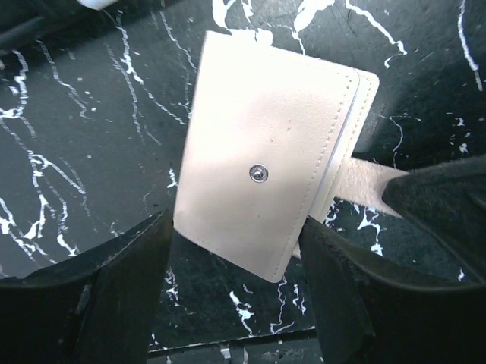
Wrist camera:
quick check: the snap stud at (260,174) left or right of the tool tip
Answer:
The answer is right.
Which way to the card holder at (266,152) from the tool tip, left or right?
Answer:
Should be right.
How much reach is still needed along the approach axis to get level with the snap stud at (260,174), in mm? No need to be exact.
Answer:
7 mm from the fingertips.
